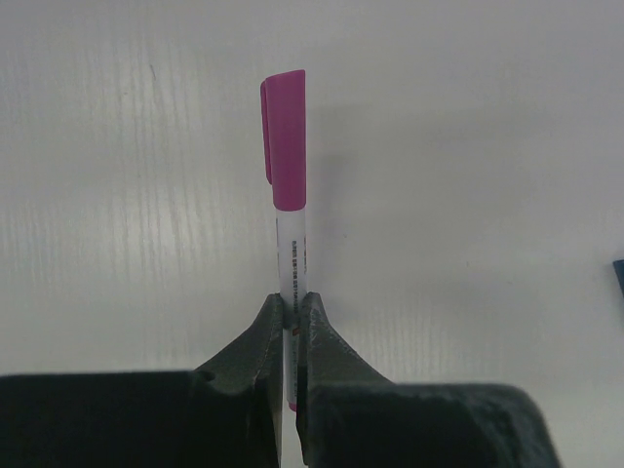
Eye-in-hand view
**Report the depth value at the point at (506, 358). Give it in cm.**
Somewhere near 18.5 centimeters.

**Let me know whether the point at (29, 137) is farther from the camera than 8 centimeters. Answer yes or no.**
Yes

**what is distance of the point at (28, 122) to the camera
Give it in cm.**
The depth is 15.9 centimeters.

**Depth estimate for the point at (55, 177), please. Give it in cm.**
16.2 centimeters, roughly.

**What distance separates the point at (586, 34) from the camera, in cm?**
That's 17.4 centimeters.

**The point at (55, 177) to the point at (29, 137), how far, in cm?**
Estimated: 1.9 centimeters.

